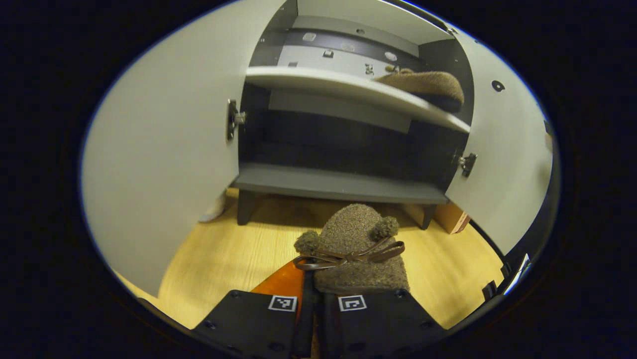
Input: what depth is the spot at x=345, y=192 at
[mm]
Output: 271 mm
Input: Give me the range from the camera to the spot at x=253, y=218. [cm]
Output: 33 cm
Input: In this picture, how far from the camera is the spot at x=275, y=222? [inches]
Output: 13 in
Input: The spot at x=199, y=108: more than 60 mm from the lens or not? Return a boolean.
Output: true
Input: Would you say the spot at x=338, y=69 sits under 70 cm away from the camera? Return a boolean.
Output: true
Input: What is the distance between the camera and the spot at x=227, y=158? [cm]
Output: 21 cm
